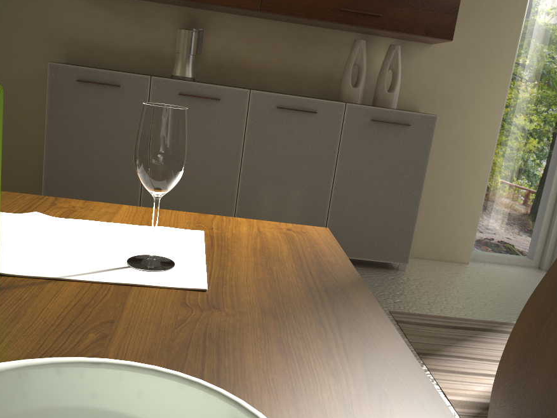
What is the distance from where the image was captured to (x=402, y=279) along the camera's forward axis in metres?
3.52

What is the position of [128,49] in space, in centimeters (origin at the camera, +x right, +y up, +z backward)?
(-94, 100, -353)

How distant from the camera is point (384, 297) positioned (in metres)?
3.15

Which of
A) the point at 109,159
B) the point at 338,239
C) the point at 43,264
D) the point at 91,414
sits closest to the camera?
the point at 91,414

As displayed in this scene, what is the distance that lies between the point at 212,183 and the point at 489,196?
205cm

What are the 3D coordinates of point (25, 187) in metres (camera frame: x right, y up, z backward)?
(-1.66, 0.14, -3.67)

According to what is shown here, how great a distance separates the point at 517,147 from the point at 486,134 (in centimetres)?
33

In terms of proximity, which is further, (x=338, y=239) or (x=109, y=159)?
(x=338, y=239)

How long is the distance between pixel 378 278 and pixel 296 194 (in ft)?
2.35

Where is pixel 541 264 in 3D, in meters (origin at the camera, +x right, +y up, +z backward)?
(1.96, -0.41, -4.22)

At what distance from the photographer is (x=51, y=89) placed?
10.6 ft

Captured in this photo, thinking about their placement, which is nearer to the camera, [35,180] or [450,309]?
[450,309]

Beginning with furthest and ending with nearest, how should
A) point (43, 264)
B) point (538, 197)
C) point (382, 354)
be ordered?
point (538, 197)
point (43, 264)
point (382, 354)

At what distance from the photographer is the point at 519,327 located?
103cm

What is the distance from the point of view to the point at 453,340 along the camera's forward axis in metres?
2.70

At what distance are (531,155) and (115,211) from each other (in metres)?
3.66

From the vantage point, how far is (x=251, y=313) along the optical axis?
0.71 meters

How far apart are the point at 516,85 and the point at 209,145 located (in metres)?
2.19

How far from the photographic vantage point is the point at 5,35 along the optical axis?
3446 millimetres

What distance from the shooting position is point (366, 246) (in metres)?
3.61

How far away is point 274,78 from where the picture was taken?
3.65 meters

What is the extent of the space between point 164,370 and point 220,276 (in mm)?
494

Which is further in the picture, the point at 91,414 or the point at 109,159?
the point at 109,159
